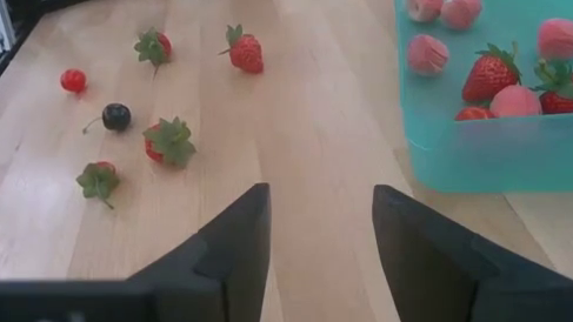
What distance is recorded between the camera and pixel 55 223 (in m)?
0.296

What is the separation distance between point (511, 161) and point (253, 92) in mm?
219

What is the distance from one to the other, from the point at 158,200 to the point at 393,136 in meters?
0.179

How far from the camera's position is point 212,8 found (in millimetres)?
491

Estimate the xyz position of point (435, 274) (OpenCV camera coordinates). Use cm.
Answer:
(2.8, 2.1, 7.1)

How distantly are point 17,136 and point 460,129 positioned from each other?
0.417 m

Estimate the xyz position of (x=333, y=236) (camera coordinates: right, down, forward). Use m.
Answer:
(0.028, 0.045, 0.233)

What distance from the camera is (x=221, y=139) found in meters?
0.316

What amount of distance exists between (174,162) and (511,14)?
323 millimetres

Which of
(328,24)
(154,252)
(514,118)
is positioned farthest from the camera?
(328,24)

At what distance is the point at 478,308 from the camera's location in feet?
0.192

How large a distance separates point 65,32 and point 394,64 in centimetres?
49.3

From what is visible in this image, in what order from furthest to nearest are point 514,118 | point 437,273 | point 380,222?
point 514,118 → point 380,222 → point 437,273

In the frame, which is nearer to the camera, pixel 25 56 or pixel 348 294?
pixel 348 294

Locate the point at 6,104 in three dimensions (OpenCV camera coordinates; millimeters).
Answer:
(-330, -67, 447)

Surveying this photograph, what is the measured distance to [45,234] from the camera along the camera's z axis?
29.1 centimetres

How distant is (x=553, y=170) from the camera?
0.204m

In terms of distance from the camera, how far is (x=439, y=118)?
0.899 feet

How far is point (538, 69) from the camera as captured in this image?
25.4 cm

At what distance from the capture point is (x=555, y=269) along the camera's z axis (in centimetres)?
19.1

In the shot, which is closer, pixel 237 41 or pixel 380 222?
pixel 380 222

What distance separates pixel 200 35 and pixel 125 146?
17.8cm
